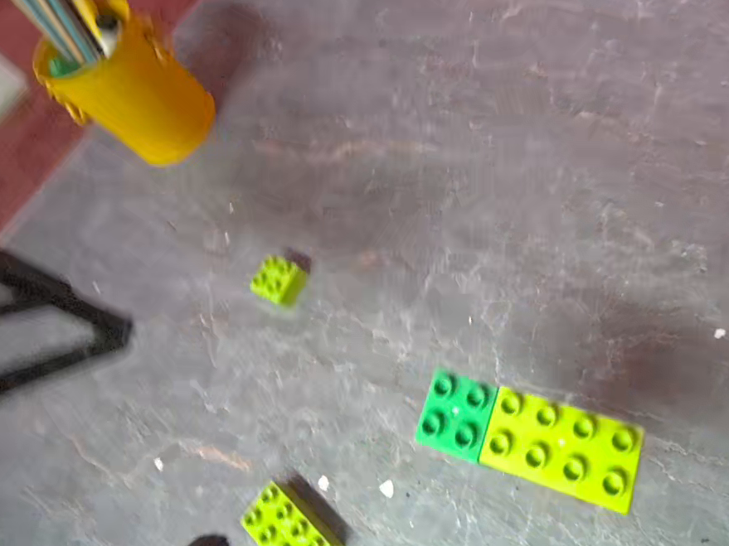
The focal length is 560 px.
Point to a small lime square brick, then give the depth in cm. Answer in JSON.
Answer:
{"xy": [278, 280], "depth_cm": 47.3}

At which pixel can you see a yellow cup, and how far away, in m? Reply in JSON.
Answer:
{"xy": [130, 102], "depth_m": 0.553}

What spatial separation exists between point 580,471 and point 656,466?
0.143 meters

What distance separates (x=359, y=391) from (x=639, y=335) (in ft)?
0.673

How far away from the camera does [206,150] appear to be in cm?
60.4

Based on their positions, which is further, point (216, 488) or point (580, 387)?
point (216, 488)

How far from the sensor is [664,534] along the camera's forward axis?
0.301m

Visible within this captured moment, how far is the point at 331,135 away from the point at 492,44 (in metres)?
0.170

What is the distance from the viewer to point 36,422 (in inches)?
21.74

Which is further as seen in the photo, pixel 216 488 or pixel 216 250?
pixel 216 250

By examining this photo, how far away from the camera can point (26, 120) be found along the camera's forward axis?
28.36 inches

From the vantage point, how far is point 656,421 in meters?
0.324

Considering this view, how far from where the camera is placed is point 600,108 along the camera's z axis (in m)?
0.424

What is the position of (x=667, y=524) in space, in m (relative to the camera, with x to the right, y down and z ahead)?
(0.178, 0.139, 0.302)

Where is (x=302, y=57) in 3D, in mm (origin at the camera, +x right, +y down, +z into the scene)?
(-58, -209, 601)

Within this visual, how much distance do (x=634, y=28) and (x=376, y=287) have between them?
302 mm

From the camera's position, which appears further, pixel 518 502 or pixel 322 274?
pixel 322 274

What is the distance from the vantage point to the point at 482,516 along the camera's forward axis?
1.159 feet

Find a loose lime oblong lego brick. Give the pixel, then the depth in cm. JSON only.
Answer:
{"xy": [294, 535], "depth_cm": 38.4}

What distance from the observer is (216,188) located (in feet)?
1.888
